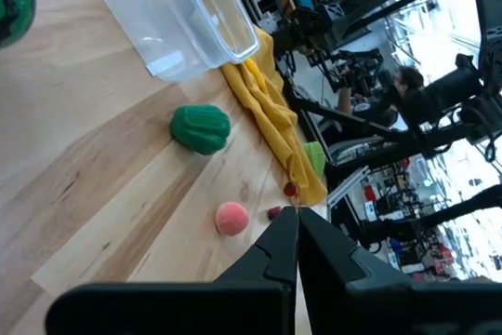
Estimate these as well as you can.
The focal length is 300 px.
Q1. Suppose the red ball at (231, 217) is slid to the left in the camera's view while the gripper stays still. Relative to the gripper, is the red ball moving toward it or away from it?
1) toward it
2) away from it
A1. 2) away from it

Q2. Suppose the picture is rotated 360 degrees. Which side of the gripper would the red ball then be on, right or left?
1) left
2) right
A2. 1) left

